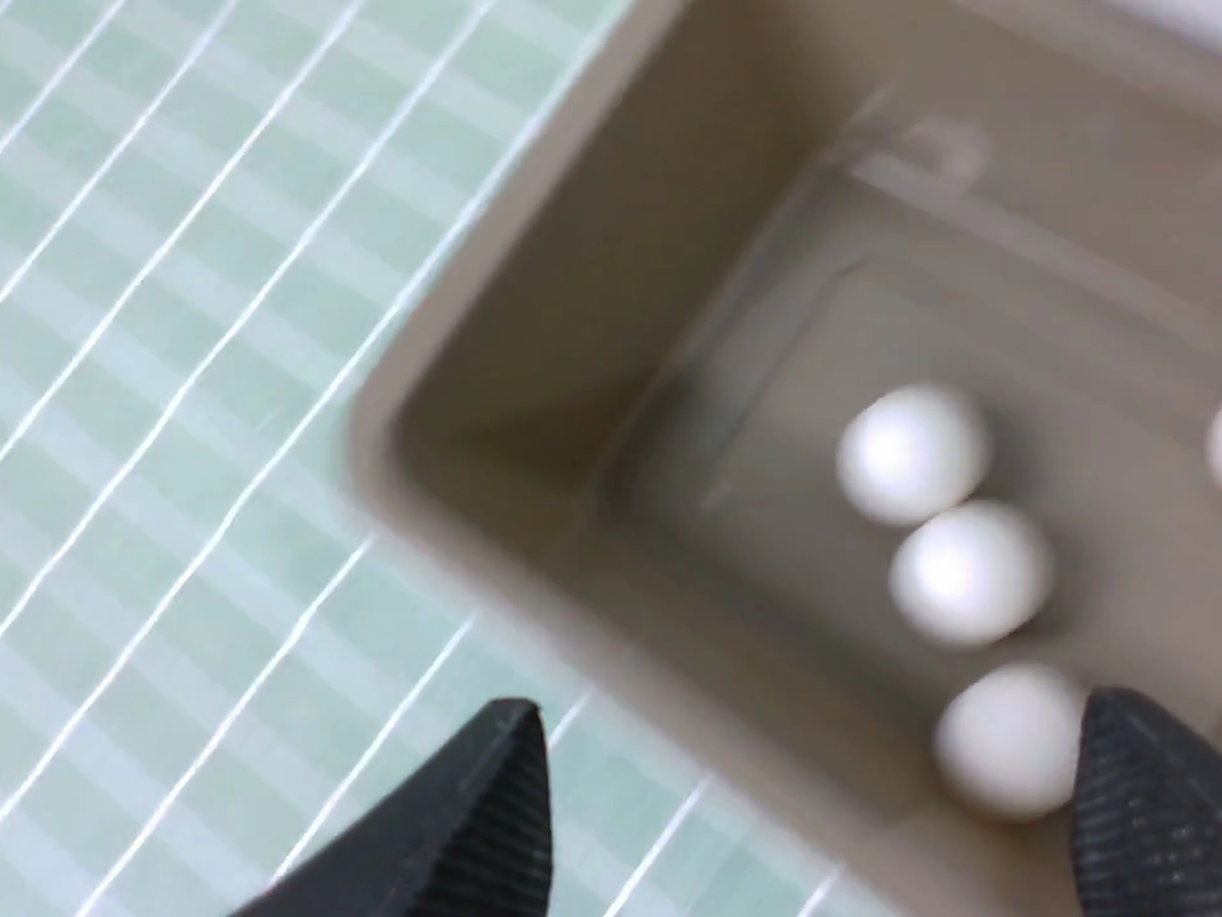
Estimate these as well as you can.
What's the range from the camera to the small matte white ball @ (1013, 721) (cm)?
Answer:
around 31.8 cm
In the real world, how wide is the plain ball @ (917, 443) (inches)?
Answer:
around 1.9 in
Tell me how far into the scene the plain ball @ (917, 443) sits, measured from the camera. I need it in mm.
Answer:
around 334 mm
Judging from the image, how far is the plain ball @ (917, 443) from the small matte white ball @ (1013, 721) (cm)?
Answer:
around 8.2 cm
